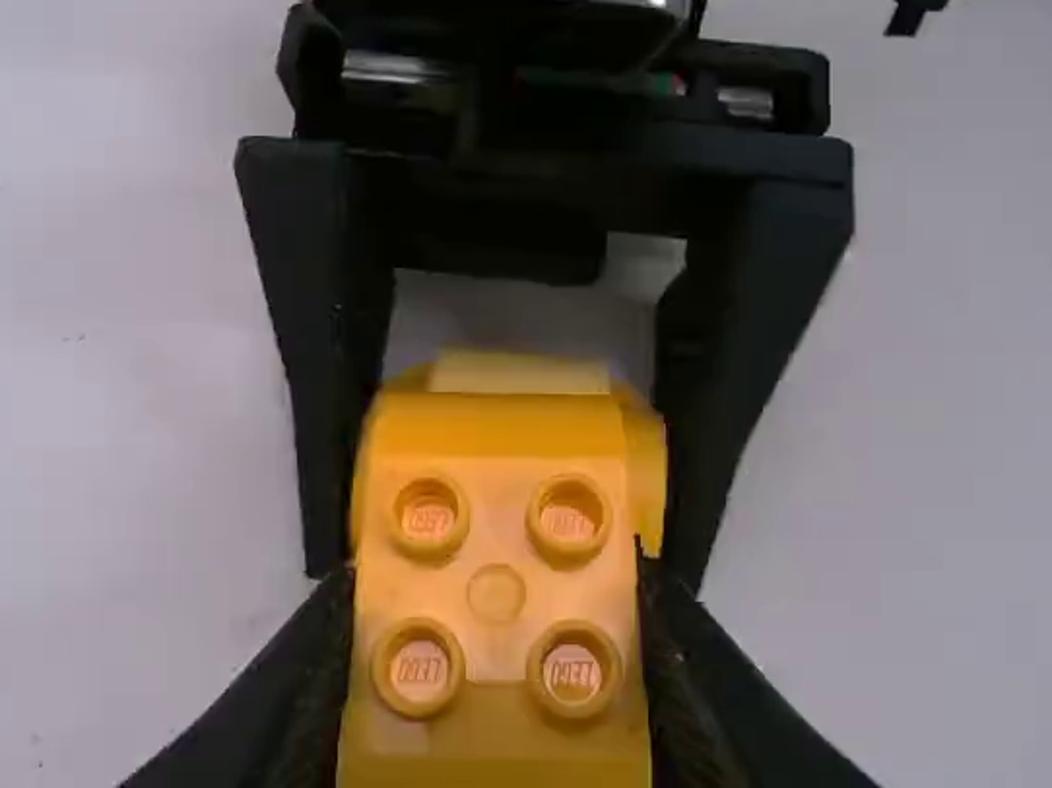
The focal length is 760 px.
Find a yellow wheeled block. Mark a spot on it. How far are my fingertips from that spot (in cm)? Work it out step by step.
Where the fingertips would meet: at (497, 604), depth ≈ 9.5 cm
Yellow wheeled block: at (509, 482), depth ≈ 9.0 cm
Ahead = object depth - fingertip depth = 9.0 - 9.5 = -0.5 cm
Right of the fingertips ≈ 0.1 cm
Down from the fingertips ≈ -1.6 cm
Distance = √(ahead² + right² + down²) = √((-0.5)² + 0.1² + (-1.6)²) = 1.7 cm
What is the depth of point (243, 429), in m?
0.17
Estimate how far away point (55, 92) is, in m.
0.25
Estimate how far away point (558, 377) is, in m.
0.11
